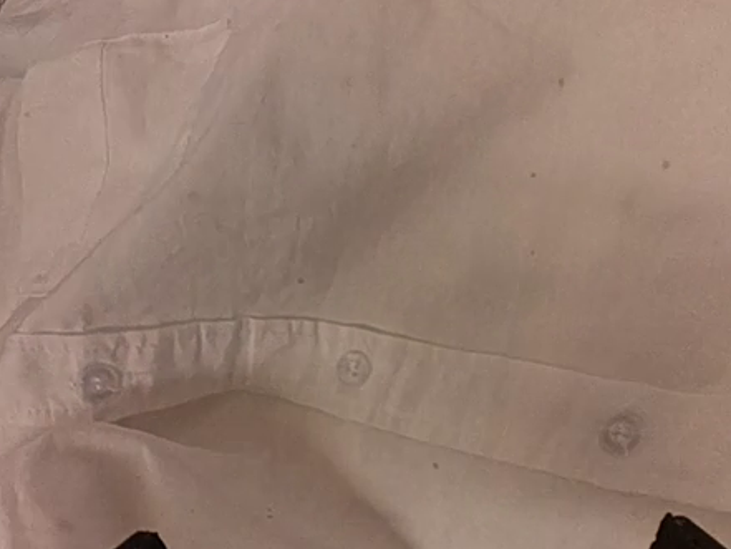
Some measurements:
How far is the spot at <358, 387> from where the picture was taken? Reply in plain English.
I'd say 18cm.

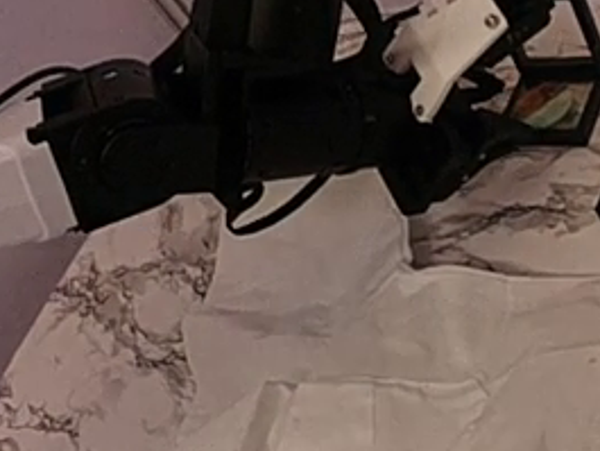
How far is the spot at <134, 225> from where the picture was taken? Reply in plain English.
I'd say 77cm.

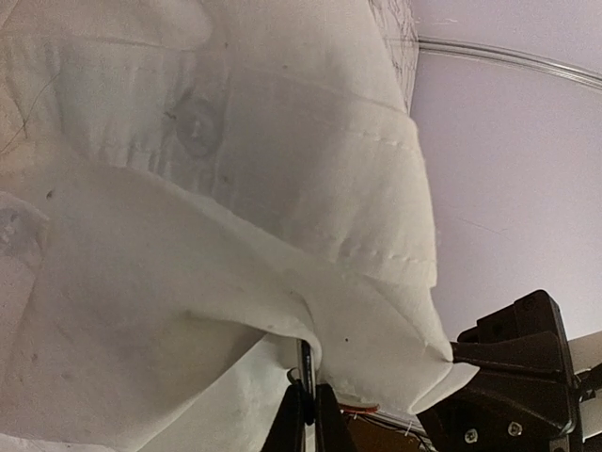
How far is the spot at <573, 120> from where the picture was taken? Reply in plain English.
I'd say 57cm.

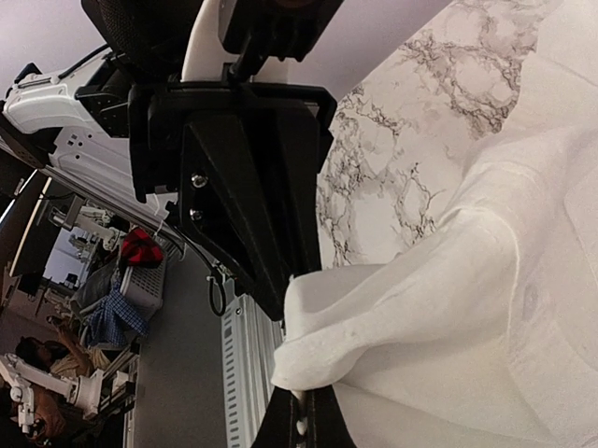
How far is the spot at <90, 109> from where the picture was taken? Reply in plain English.
I'd say 22cm.

